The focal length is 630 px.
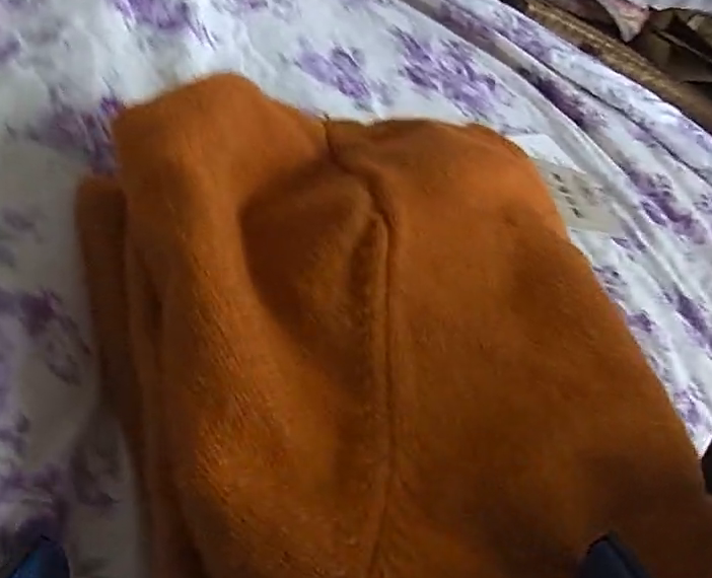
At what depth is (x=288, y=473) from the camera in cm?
10.0

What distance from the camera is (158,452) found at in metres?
0.112

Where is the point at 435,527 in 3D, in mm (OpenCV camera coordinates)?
(15, 42, 105)

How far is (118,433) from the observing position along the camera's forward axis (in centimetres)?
12.3

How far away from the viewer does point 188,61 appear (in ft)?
0.766

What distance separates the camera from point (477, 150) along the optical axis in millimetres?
185

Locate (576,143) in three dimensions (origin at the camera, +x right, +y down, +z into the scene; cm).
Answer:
(13.4, -9.1, 36.0)

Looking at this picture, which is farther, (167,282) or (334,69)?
(334,69)

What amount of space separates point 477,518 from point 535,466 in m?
0.019

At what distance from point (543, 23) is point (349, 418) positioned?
55.6 centimetres

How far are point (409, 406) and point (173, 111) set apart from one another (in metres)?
0.085

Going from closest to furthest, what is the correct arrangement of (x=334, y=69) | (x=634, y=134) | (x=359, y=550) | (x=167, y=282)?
1. (x=359, y=550)
2. (x=167, y=282)
3. (x=334, y=69)
4. (x=634, y=134)

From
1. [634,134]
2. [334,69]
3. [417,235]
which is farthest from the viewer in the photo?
[634,134]

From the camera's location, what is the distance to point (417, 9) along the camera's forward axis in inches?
15.27

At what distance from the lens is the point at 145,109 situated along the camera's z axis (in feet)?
0.453

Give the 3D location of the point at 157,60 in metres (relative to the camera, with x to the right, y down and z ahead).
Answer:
(-0.075, -0.091, 0.224)

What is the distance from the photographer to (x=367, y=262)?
13.2 centimetres

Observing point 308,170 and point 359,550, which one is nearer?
point 359,550

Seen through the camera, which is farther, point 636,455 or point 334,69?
point 334,69

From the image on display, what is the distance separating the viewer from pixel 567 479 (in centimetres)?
12.3

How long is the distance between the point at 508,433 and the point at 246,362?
0.056 meters

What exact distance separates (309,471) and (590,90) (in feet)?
1.237

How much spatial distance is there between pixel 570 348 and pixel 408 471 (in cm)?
6.0
